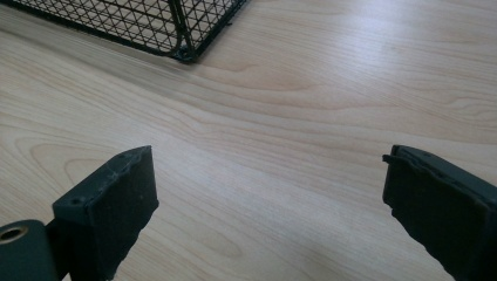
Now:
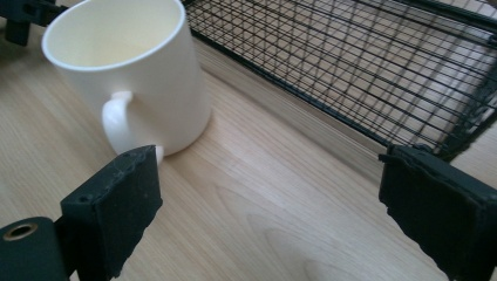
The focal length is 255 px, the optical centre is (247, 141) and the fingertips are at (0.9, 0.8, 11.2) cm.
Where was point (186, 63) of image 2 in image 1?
out of view
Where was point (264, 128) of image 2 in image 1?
[46, 65]
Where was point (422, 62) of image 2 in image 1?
out of view
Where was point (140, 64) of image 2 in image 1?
out of view
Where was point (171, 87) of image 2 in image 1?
out of view
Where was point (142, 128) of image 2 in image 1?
out of view
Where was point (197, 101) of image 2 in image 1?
out of view
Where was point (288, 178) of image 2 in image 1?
[63, 100]
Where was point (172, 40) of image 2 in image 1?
out of view
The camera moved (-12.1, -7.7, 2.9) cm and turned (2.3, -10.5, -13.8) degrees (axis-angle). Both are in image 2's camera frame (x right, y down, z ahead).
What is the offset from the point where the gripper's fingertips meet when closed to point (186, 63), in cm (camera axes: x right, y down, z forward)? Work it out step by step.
Same point in image 1: out of view, so can't triangulate
Estimated depth ≈ 15.6 cm
Right of the camera = (x - centre x) · depth / focal length = (186 - 247) · 15.6 / 255 = -3.7 cm
Down from the camera = (y - centre y) · depth / focal length = (63 - 141) · 15.6 / 255 = -4.8 cm
From the fingertips = (right, down, depth) - fingertips = (-3.7, -4.8, 15.6) - (0.9, 0.8, 11.2) = (-4.6, -5.6, 4.4) cm
If I closed now, would that point be between the fingertips? no
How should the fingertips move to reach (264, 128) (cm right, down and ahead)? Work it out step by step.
Same point in image 1: (46, 65)
Lens distortion: small
Corrected for the turn = (46, 65) rotated by (-2.3, 10.5, 13.8) degrees = (133, 48)
Disparity in x = 133 - 264 = -131 px
Pixels from centre = 133 - 247 = -114 px
Depth = (focal length · move right - pixels from centre · move ahead) / disparity = (255 · (-12.1) - (-114) · 2.9) / (-131) = (-3085.5 - (-330.6)) / (-131) = -2754.9 / (-131) = 21.0 cm
Right of the camera = (x - centre x) · depth / focal length = (264 - 247) · 21.0 / 255 = 1.4 cm
Down from the camera = (y - centre y) · depth / focal length = (128 - 141) · 21.0 / 255 = -1.1 cm
From the fingertips = (right, down, depth) - fingertips = (1.4, -1.1, 21.0) - (0.9, 0.8, 11.2) = (0.5, -1.9, 9.8) cm
If I closed now, would that point be between the fingertips? no
